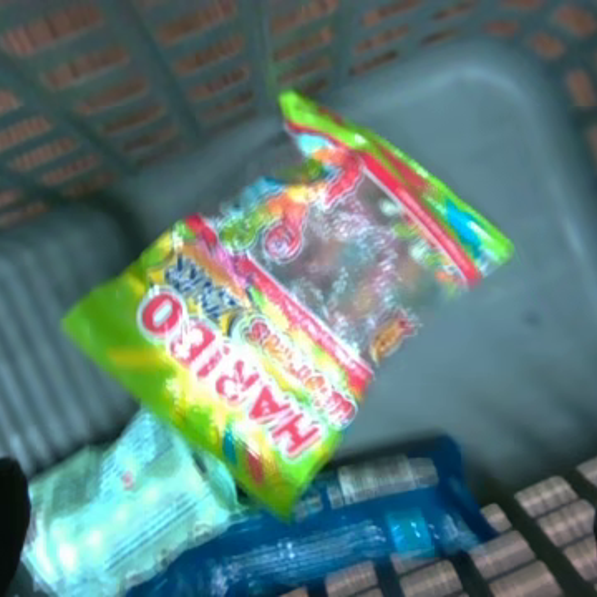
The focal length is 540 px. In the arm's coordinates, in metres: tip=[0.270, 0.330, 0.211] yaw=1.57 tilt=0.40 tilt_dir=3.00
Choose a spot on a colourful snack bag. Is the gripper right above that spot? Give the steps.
Colourful snack bag: pixel (244, 325)
Where the gripper would land: (280, 351)
Gap right in the image ~ -0.017 m
Gap up in the image ~ 0.012 m
Image right, in the arm's axes = (cos(yaw), sin(yaw)) = (cos(1.57), sin(1.57)) = (0.001, 1.000)
Image up, in the arm's axes = (-sin(yaw), cos(yaw)) = (-1.000, 0.001)
Move = gap right * image right + gap up * image up = -0.017 * (0.001, 1.000) + 0.012 * (-1.000, 0.001) = (-0.012, -0.017) m
Target = tip + move = (0.270, 0.330) + (-0.012, -0.017) = (0.258, 0.313) m
Distance to move = sqrt((-0.012)**2 + (-0.017)**2) = 0.021 m
Lined up (within 0.02 m)? 0.021 >= 0.02, so no
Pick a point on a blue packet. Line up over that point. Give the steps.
Blue packet: pixel (388, 506)
Where the gripper would land: (280, 351)
Gap right in the image ~ 0.052 m
Gap up in the image ~ -0.075 m
Image right, in the arm's axes = (cos(yaw), sin(yaw)) = (cos(1.57), sin(1.57)) = (0.001, 1.000)
Image up, in the arm's axes = (-sin(yaw), cos(yaw)) = (-1.000, 0.001)
Move = gap right * image right + gap up * image up = 0.052 * (0.001, 1.000) + (-0.075) * (-1.000, 0.001) = (0.075, 0.052) m
Target = tip + move = (0.270, 0.330) + (0.075, 0.052) = (0.345, 0.382) m
Distance to move = sqrt(0.075**2 + 0.052**2) = 0.091 m
Lined up already (within 0.02 m)? 0.091 >= 0.02, so no
